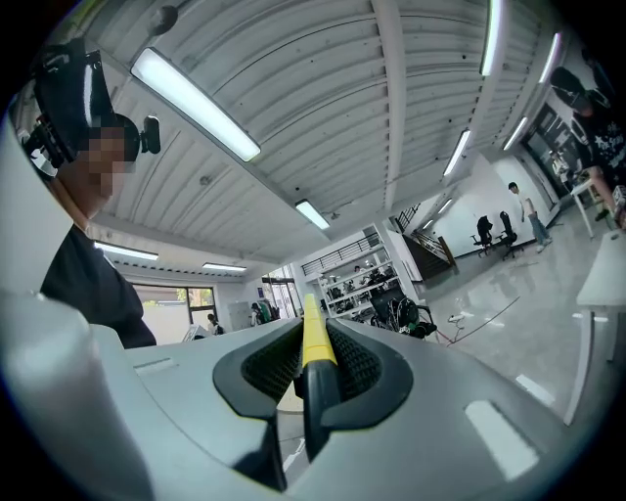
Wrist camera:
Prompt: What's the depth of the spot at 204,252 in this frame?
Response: 2.591 metres

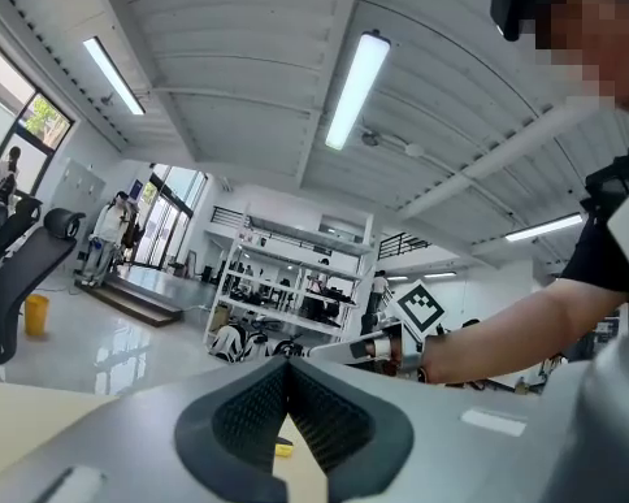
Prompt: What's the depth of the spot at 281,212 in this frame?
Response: 5.951 metres

